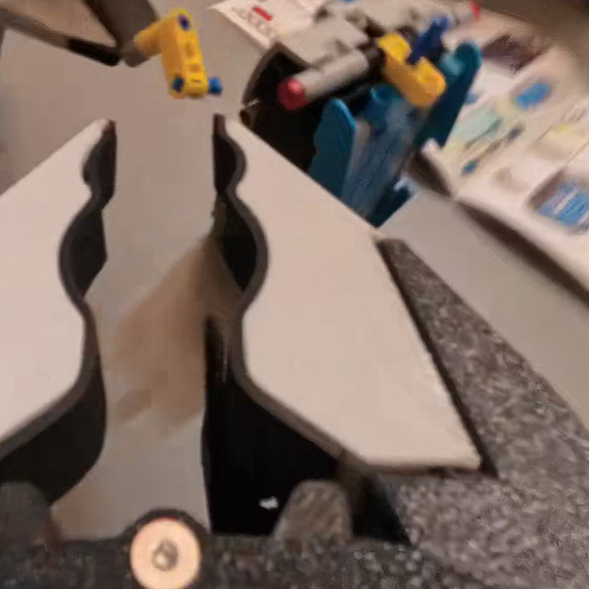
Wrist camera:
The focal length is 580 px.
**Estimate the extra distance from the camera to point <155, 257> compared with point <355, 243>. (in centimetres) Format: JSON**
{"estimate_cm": 14.6}

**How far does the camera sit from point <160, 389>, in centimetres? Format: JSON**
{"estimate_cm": 22.0}

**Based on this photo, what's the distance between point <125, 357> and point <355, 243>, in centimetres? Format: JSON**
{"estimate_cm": 14.8}

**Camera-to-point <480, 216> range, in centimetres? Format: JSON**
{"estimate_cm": 29.7}

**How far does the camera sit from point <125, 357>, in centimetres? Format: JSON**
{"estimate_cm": 22.1}

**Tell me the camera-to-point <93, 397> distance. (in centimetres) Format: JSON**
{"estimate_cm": 7.4}

